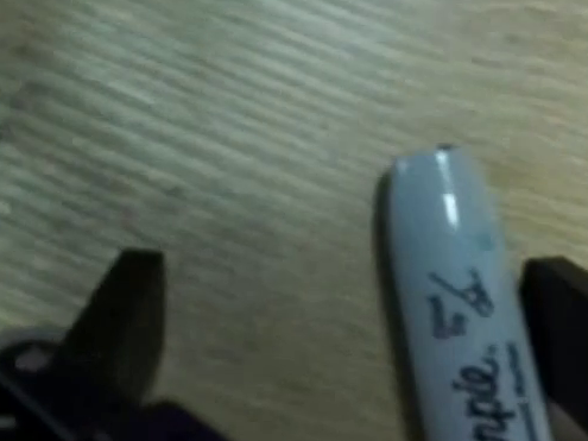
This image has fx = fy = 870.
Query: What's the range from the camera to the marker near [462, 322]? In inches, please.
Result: About 6.2 inches.
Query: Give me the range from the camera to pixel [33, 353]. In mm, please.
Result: Somewhere near 115 millimeters.
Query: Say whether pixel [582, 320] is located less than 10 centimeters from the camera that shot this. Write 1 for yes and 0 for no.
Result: 0
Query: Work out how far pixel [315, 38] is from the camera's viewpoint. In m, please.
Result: 0.172 meters, roughly.
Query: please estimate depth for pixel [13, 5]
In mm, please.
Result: It's roughly 163 millimeters from the lens.
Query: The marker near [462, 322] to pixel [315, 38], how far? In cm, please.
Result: That's roughly 6.0 centimeters.
